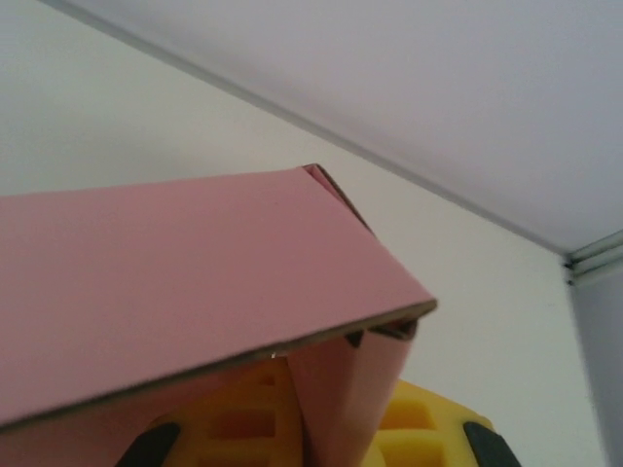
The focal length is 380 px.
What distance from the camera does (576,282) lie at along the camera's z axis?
52.7cm

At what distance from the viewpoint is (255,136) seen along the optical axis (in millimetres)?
392

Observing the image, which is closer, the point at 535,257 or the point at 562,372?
the point at 562,372

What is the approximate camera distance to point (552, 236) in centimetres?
54.1

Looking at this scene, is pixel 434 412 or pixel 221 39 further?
pixel 221 39

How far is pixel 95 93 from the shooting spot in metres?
0.34

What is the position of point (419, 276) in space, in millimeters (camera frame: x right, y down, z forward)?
(111, 46, 400)

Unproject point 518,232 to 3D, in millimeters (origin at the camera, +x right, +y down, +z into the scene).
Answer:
(283, -1, 521)

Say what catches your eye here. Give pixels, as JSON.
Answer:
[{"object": "paper box", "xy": [196, 264]}]

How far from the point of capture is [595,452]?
15.42 inches

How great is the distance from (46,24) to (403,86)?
0.35 meters

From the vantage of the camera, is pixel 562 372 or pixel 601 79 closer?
pixel 601 79

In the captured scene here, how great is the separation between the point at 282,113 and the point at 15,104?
0.807 feet

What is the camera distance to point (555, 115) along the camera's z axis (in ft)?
1.32

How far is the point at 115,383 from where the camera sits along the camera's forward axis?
4.0cm

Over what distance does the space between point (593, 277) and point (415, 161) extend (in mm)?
316

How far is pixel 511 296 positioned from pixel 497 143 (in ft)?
0.60

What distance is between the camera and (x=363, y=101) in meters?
0.43
